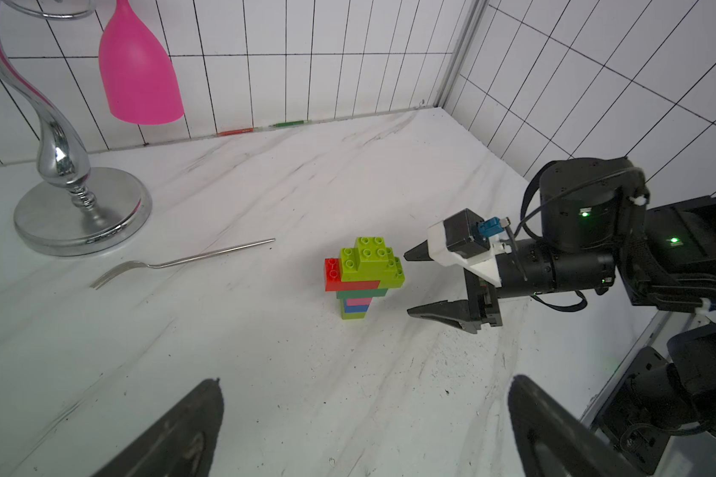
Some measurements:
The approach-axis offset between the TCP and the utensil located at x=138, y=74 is 0.320 meters.
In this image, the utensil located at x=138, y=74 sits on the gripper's left.
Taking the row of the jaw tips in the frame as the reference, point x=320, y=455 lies below it.
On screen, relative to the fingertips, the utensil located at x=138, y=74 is higher.
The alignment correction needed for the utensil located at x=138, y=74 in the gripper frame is 0.264 meters left and 0.085 meters up.
